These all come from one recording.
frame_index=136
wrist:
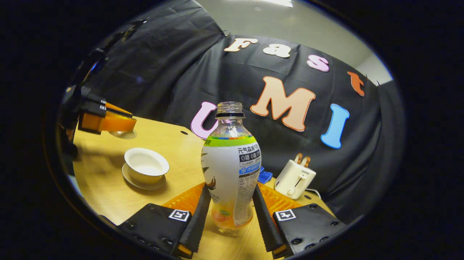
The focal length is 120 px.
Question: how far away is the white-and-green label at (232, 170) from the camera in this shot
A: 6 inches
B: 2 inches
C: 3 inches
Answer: C

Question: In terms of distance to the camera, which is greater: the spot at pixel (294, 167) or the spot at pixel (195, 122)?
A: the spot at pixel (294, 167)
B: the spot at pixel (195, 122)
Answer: B

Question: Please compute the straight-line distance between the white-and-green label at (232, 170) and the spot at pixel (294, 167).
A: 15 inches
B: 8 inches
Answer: A

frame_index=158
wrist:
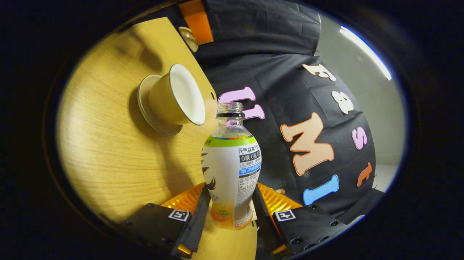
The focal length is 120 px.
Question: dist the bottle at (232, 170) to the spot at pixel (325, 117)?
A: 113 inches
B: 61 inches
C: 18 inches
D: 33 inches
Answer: D

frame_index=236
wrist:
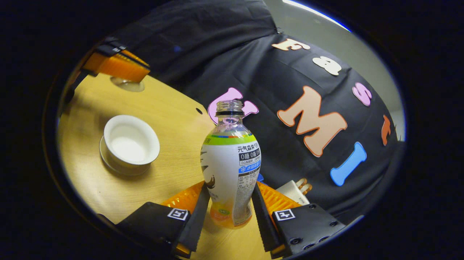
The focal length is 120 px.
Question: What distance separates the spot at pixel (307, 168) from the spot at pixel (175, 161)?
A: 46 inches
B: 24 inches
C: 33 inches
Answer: B

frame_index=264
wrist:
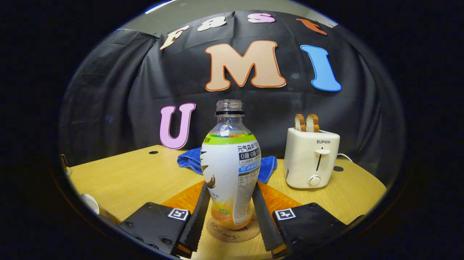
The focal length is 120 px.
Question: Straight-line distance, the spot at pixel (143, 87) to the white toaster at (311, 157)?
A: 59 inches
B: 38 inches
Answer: B

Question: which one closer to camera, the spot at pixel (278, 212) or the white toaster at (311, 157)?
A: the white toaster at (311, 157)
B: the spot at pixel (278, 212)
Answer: B

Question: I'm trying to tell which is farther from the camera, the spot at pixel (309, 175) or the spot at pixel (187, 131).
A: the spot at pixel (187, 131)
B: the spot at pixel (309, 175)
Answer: A

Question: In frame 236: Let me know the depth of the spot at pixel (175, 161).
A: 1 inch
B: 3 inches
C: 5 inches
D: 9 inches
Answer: D

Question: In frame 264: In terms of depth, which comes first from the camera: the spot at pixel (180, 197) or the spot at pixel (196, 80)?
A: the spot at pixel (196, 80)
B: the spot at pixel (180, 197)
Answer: B

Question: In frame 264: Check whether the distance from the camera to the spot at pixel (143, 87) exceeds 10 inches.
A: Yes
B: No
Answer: A

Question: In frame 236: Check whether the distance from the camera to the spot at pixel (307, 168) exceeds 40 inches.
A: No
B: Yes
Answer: A

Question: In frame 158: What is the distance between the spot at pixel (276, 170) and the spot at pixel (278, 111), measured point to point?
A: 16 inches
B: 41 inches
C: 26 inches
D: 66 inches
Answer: A

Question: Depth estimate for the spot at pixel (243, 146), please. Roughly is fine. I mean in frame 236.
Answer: 4 inches.

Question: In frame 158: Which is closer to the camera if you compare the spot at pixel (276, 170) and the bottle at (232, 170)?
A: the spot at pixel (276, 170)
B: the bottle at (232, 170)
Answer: B

